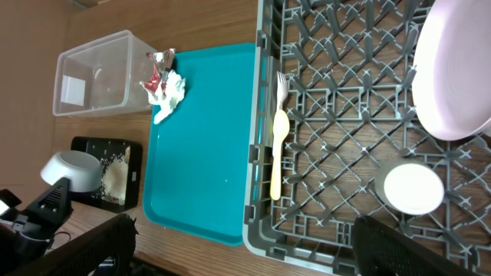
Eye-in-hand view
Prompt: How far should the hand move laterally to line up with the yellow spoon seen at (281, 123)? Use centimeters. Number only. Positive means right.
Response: +6.4

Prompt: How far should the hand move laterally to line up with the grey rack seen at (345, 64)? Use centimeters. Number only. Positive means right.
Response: +17.4

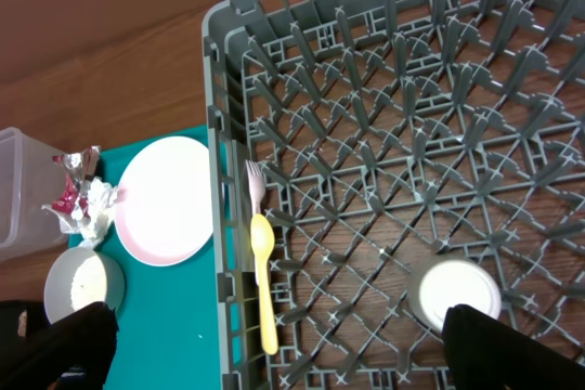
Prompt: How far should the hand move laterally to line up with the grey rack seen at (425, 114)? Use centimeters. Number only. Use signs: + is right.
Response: +16.8

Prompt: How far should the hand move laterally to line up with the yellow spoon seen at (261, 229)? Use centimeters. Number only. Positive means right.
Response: -2.1

